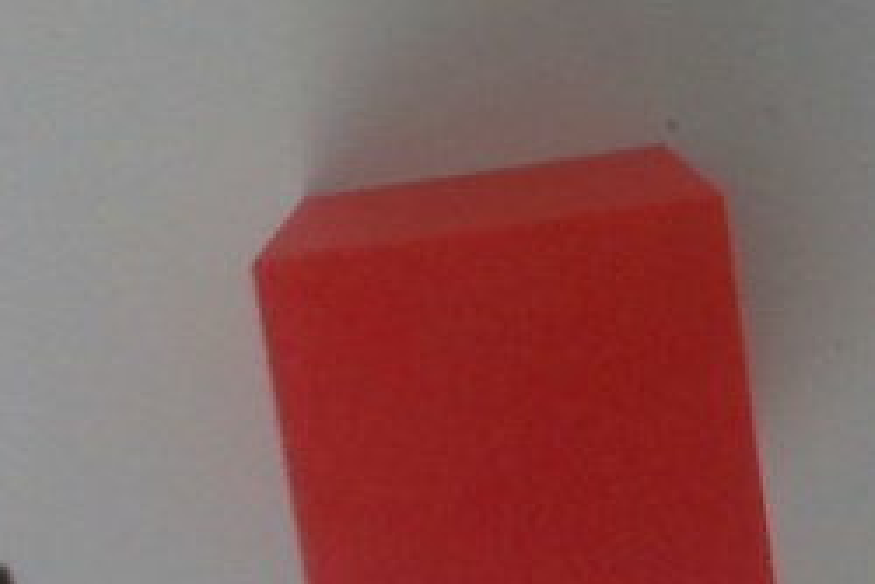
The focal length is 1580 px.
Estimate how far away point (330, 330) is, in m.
0.160
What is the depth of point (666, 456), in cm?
16.2
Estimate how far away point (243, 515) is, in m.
0.217
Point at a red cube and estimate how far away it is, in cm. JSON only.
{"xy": [502, 305], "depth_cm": 16.0}
